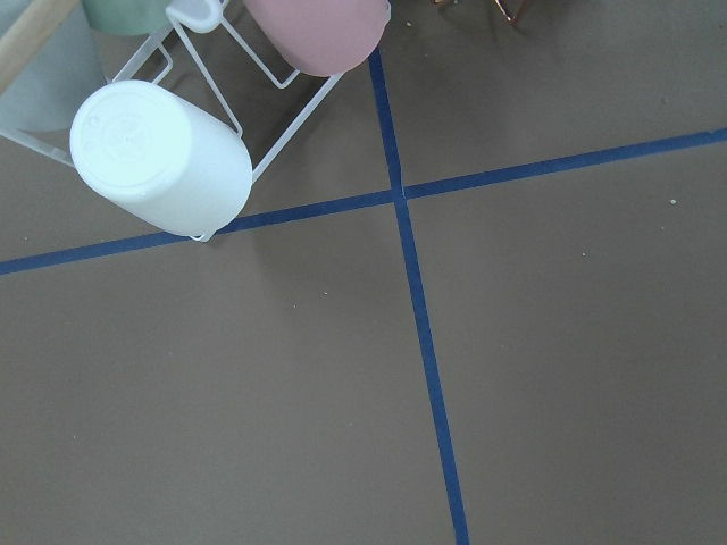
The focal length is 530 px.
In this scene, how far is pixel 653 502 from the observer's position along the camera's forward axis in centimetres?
38.3

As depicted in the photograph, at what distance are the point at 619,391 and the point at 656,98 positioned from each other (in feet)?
0.72

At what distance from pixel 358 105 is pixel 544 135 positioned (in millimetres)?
142

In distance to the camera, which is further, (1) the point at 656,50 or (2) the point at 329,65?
(1) the point at 656,50

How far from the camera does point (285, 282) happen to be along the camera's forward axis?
1.311ft

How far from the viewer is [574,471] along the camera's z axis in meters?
0.39

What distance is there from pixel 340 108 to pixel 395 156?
0.06m

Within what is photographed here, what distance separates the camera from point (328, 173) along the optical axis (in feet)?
1.32

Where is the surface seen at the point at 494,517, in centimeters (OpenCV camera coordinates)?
(9.6, 17.7, 38.8)

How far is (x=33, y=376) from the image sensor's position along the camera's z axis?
1.331 feet

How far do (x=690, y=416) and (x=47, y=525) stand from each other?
489 millimetres

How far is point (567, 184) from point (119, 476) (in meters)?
0.40

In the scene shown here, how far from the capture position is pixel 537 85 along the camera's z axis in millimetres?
396

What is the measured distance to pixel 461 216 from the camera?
0.40m

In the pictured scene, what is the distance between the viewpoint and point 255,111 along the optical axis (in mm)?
403

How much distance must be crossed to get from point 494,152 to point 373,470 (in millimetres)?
254

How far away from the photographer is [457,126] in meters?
0.40

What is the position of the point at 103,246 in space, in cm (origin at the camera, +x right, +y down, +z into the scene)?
(-20.0, -2.2, 40.6)

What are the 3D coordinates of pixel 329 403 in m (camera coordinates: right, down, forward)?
(-0.025, 0.096, 0.395)

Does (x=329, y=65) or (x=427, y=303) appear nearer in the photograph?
(x=329, y=65)

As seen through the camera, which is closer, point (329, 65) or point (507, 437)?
point (329, 65)
